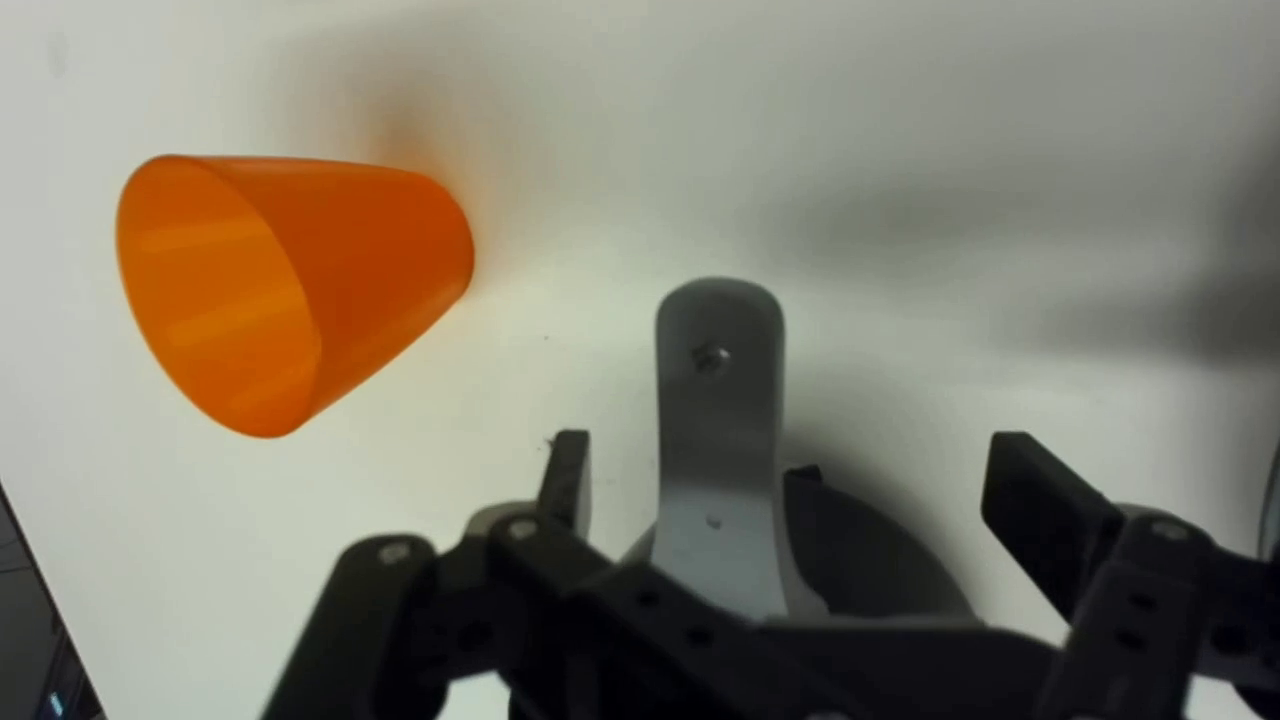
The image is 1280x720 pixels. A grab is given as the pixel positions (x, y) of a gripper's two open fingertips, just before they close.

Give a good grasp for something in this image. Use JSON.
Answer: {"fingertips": [[238, 126], [361, 413]]}

